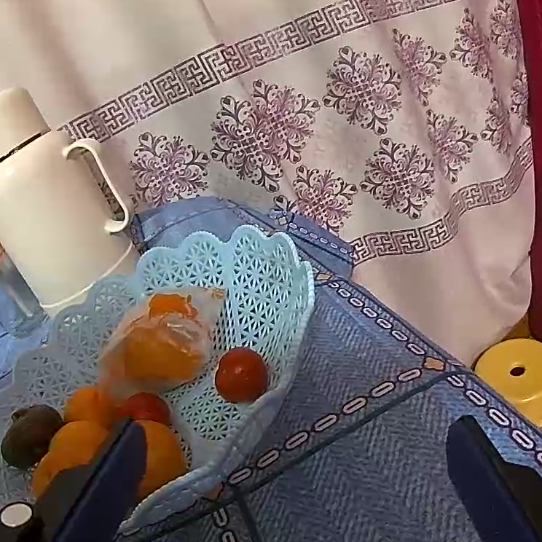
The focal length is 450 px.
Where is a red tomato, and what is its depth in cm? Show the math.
Location: (242, 374)
Endpoints: (241, 347), (241, 402)
Apparent size = 402 - 347 = 55 px
Actual size ≈ 2.8 cm
Depth = focal length × actual size / apparent size = 450 × 2.8 / 55 = 22.9 cm
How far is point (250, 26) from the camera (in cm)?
58.4
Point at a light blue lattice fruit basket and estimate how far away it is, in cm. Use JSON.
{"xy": [262, 272], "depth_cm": 26.4}
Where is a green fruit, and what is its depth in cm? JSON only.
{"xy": [32, 430], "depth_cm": 20.0}
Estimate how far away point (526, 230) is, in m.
0.885
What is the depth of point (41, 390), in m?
0.261
